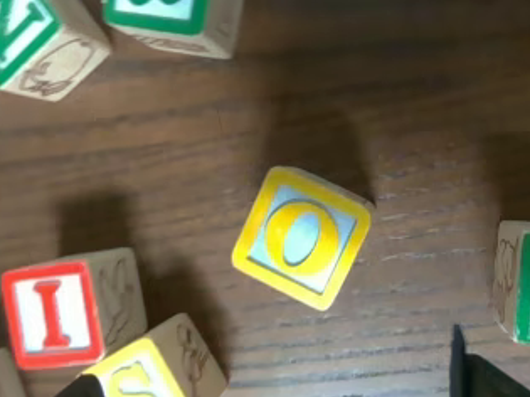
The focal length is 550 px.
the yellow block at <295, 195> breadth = 2.9 cm.
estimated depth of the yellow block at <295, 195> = 14.2 cm.
